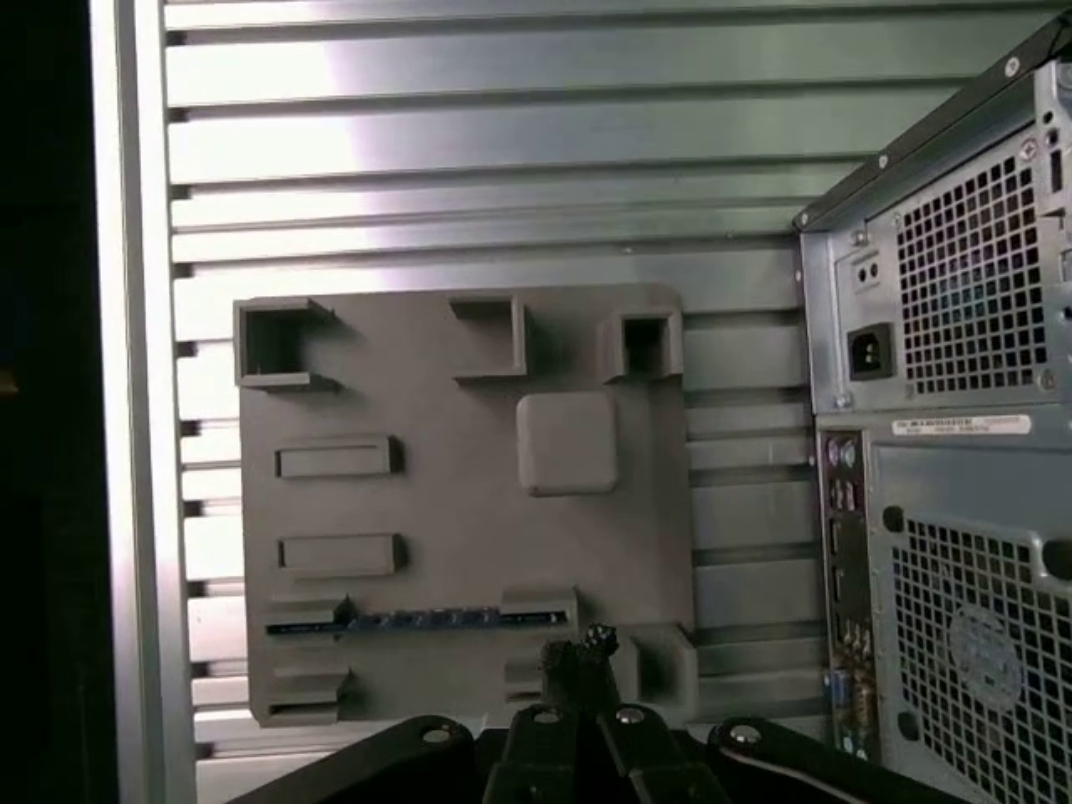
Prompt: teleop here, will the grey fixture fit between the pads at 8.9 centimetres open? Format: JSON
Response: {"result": false}

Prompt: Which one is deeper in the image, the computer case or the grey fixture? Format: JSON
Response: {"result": "grey fixture"}

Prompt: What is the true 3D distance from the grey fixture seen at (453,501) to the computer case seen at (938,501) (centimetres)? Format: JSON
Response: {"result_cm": 20}

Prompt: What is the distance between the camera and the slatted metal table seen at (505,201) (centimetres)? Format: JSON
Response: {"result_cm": 34}

